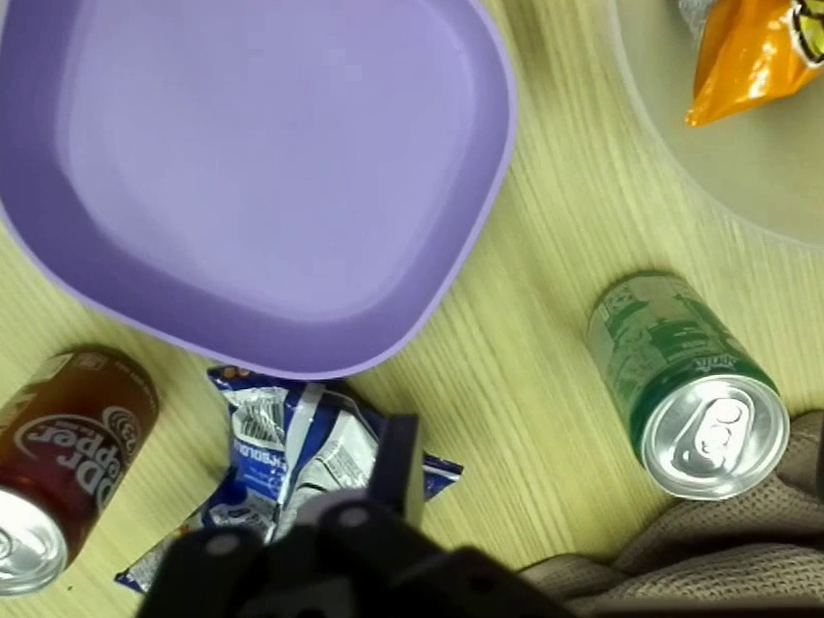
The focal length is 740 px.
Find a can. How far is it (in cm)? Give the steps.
Position in the image: (663, 354)
Endpoints: (627, 434), (737, 340)
Span in pixels = √((737 - 627)² + (434 - 340)²) = 145 px
Real span ≈ 5.4 cm
Depth = focal length × real span / span in pixels = 740 × 5.4 / 145 = 27.6 cm
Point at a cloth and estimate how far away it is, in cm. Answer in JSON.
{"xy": [740, 561], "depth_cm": 36.4}
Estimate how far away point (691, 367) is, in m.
0.26
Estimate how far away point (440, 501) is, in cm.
40.6
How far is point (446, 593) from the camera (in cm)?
8.9
